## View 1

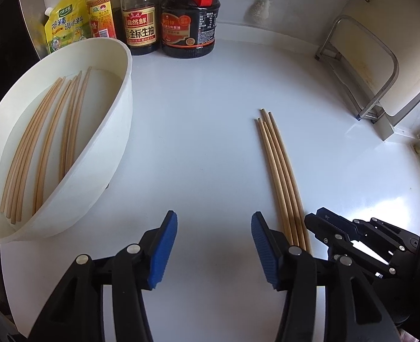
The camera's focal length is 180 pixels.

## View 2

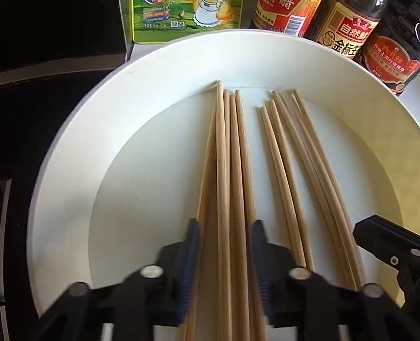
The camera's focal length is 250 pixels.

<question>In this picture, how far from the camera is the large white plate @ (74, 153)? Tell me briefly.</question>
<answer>12.5 cm.</answer>
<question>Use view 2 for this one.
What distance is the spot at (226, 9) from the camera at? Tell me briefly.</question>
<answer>Around 22.7 cm.</answer>
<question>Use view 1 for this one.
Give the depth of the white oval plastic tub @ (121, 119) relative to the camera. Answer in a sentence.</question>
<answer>I'd say 13.6 cm.</answer>
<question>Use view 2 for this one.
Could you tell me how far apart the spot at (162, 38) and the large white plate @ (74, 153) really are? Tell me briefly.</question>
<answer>About 18.7 cm, straight-line.</answer>
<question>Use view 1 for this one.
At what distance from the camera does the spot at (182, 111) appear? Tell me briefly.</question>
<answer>Somewhere near 22.1 cm.</answer>
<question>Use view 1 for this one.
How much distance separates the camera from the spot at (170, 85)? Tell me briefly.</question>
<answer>Maybe 23.9 cm.</answer>
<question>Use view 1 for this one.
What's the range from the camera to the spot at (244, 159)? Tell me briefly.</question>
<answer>20.1 cm from the camera.</answer>
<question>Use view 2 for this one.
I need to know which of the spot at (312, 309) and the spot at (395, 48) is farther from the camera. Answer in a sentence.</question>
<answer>I think the spot at (395, 48).</answer>
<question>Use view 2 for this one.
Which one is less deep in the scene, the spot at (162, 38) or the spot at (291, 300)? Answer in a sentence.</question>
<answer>The spot at (291, 300) is nearer the lens.</answer>
